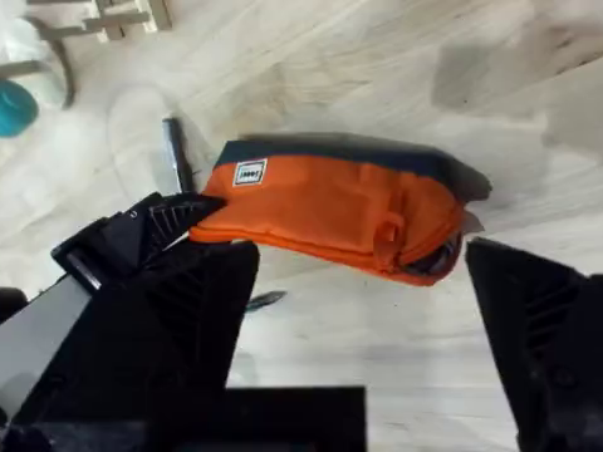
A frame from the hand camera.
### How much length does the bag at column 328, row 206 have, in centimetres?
around 22.8 centimetres

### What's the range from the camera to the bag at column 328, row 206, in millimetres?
around 303 millimetres

